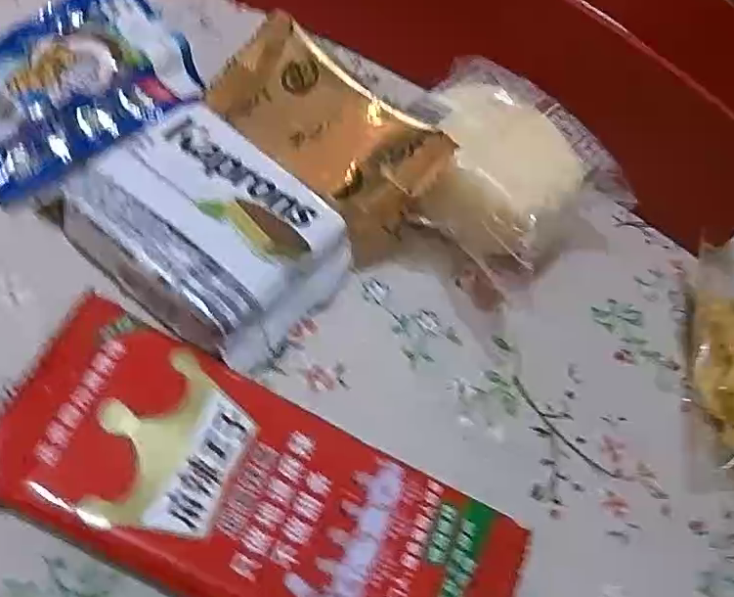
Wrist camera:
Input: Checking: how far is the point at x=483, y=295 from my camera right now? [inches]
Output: 9.8 inches
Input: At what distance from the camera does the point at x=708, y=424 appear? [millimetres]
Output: 256 millimetres
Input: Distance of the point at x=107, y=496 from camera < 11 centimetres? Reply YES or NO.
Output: NO
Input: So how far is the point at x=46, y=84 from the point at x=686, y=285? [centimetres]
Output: 26.5 centimetres
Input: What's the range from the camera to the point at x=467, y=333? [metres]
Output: 0.236 metres
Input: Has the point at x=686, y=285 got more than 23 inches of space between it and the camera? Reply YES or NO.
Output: NO
